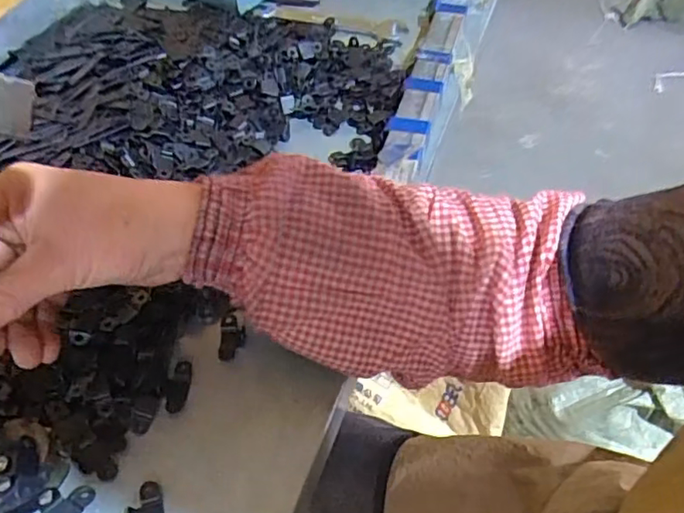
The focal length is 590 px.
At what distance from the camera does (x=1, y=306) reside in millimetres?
273

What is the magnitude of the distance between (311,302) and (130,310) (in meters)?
0.12

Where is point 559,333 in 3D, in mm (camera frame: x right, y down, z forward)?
(126, 45, 336)

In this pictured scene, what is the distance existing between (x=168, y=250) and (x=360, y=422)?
31.9 centimetres

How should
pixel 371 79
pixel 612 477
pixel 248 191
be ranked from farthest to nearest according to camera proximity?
pixel 371 79 → pixel 612 477 → pixel 248 191

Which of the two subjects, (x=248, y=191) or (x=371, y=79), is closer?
(x=248, y=191)

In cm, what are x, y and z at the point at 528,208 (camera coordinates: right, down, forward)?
(11.0, -2.7, 35.2)

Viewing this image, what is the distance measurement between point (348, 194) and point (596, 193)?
1.83 m

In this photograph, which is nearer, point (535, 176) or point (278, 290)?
point (278, 290)

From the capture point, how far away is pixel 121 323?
35.3cm

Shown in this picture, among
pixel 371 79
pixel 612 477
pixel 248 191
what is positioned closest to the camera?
pixel 248 191

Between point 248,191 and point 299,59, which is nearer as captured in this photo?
point 248,191

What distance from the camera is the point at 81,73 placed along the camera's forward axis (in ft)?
1.75

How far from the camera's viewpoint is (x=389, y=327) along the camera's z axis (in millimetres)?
332

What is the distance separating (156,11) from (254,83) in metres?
0.17

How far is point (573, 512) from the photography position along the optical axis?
1.417 feet

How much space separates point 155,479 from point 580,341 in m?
0.25

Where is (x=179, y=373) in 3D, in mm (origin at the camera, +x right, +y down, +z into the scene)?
(-99, 72, 351)

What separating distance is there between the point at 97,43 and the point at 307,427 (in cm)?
42.6

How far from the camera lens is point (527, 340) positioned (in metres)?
0.34

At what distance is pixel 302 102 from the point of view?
517 millimetres

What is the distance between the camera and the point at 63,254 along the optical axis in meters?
0.28

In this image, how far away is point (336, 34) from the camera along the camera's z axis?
589mm
